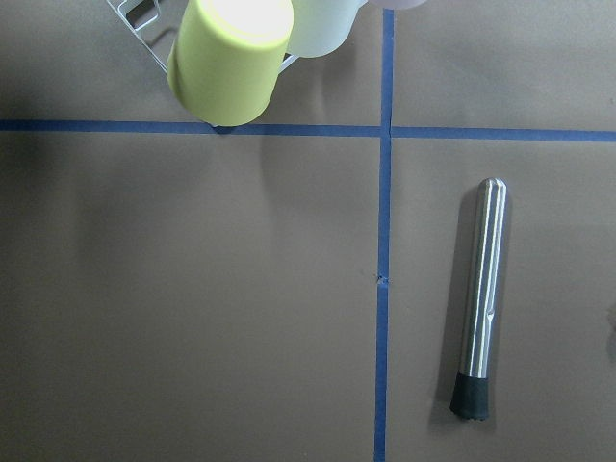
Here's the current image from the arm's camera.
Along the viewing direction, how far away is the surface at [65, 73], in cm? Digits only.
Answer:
39.3
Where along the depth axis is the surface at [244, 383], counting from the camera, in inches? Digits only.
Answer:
15.7
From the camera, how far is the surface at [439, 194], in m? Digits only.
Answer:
0.401
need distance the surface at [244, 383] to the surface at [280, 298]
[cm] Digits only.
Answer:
8.2
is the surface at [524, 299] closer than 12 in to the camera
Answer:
No.
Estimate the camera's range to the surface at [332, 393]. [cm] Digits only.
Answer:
40.1
